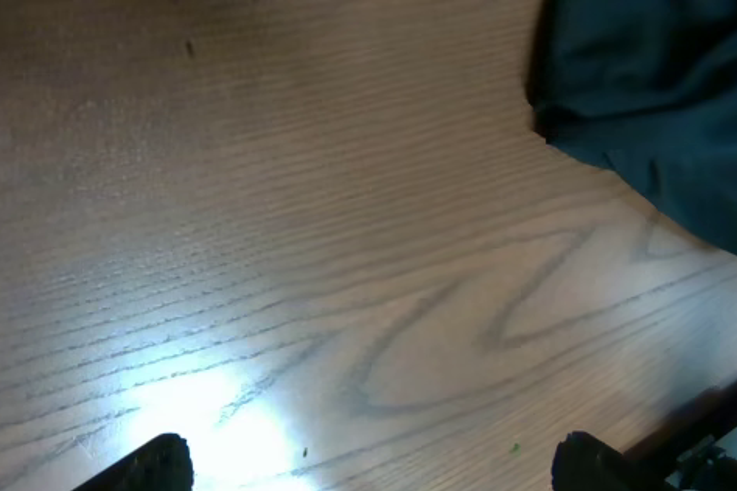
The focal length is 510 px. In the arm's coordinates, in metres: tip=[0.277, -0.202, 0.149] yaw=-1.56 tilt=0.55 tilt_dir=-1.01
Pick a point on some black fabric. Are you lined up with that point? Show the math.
Black fabric: at (698, 94)
Going straight down, the gripper lands at: (215, 296)
Error right in the picture: about 0.272 m
Error up in the picture: about 0.106 m
Picture right, in the arm's axes = (cos(yaw), sin(yaw)) = (cos(-1.56), sin(-1.56)) = (0.011, -1.000)
Picture up, in the arm's axes = (-sin(yaw), cos(yaw)) = (1.000, 0.011)
Move = error right * picture right + error up * picture up = 0.272 * (0.011, -1.000) + 0.106 * (1.000, 0.011) = (0.109, -0.271) m
New position = tip + move = (0.277, -0.202) + (0.109, -0.271) = (0.386, -0.473) m
Distance to move = sqrt(0.109^2 + (-0.271)^2) = 0.292 m
Lined up (within 0.02 m)? 0.292 >= 0.02, so no
